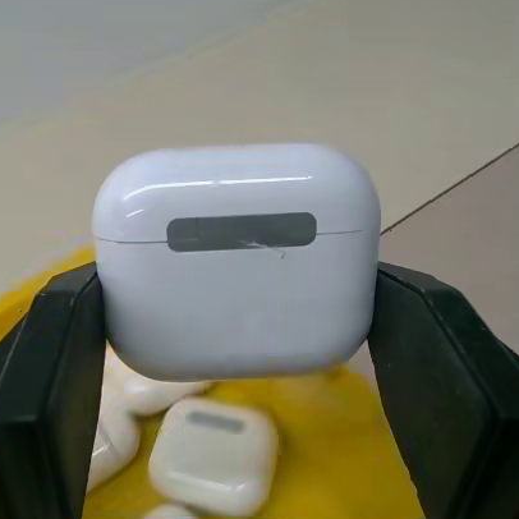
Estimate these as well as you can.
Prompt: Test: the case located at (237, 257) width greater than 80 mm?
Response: No.

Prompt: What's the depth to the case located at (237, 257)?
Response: Approximately 0.084 m.

